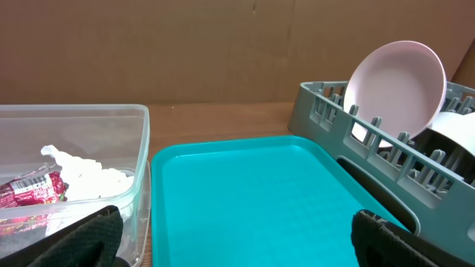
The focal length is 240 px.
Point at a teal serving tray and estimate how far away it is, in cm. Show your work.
Pixel: (257, 200)
Endpoints: (152, 201), (376, 201)
Size in pixels = 376 - 152 = 224 px
Real size ≈ 30.8 cm
Distance = focal length * real size / size in pixels = 240 * 30.8 / 224 = 33.0 cm
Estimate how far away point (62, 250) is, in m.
0.064
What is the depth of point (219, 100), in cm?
63.1
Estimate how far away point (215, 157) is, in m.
0.413
